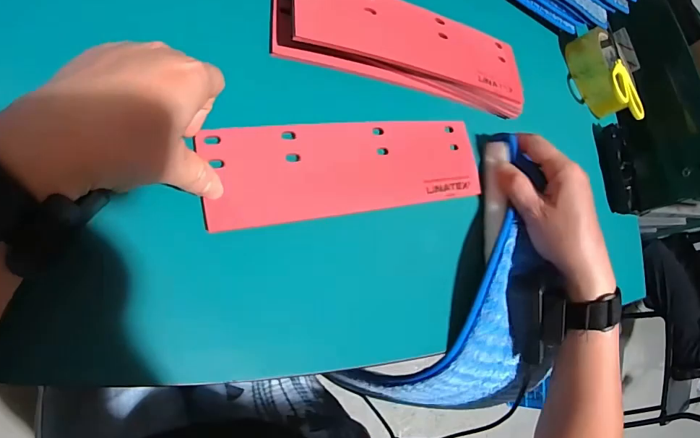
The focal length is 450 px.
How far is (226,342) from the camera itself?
242mm

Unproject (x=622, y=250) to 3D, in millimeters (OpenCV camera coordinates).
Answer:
(348, 41, 484)

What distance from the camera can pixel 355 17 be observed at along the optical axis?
298mm

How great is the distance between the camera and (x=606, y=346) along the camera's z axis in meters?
0.29

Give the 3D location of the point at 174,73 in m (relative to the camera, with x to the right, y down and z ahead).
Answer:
(-0.077, -0.065, 0.179)

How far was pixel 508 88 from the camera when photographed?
1.206ft

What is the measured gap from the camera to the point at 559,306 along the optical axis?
29.7 centimetres

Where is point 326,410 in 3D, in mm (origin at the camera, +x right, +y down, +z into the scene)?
(-20, 207, 449)

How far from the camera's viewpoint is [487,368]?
0.33 meters

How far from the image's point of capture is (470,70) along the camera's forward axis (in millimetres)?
344

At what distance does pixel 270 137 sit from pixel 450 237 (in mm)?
154

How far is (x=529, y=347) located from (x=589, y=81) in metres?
0.34

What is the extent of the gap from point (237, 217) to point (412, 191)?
0.13 metres

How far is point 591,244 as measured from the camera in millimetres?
296

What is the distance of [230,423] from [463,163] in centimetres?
32.3

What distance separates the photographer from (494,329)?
31.3cm

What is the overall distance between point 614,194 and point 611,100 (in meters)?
0.11
